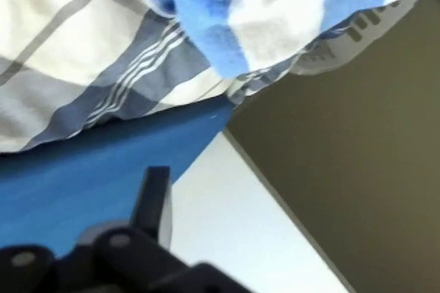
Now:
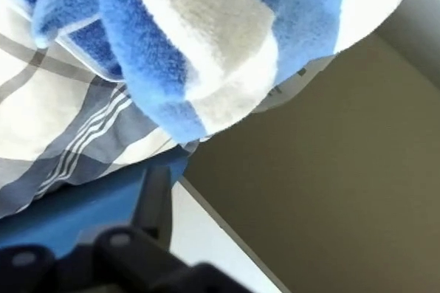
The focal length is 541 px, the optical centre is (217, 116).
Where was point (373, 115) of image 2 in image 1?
[426, 88]
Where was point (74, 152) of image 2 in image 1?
[125, 86]
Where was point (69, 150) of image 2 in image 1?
[119, 83]
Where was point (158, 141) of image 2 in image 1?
[205, 85]
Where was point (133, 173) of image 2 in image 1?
[177, 116]
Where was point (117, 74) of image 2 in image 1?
[170, 8]
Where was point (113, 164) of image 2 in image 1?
[159, 103]
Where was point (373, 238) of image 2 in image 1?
[414, 212]
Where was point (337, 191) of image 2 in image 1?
[380, 162]
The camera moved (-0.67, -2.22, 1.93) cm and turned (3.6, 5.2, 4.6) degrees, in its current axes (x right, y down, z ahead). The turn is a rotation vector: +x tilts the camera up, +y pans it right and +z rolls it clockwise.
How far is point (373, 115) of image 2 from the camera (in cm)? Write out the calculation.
Match in image 1: (426, 88)
Lens distortion: small
With the camera's turn undone = (426, 88) rotated by (-3.6, -5.2, -4.6) degrees = (370, 108)
Shift in y = 108 − 115 = -7 px, too small to triangulate
Depth ≈ 187.1 cm
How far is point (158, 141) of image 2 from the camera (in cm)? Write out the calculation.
Match in image 1: (205, 85)
Lens distortion: small
With the camera's turn undone = (205, 85) rotated by (-3.6, -5.2, -4.6) degrees = (155, 122)
Shift in y = 122 − 141 = -19 px
Pixels from centre = 122 − 116 = 6 px
Depth = (focal length × move down − pixels from centre × move ahead) / shift = (541 × (-2.22) − 6 × 1.93) / (-19) = (-1201.02 − 11.58) / (-19) = -1212.6 / (-19) = 63.8 cm
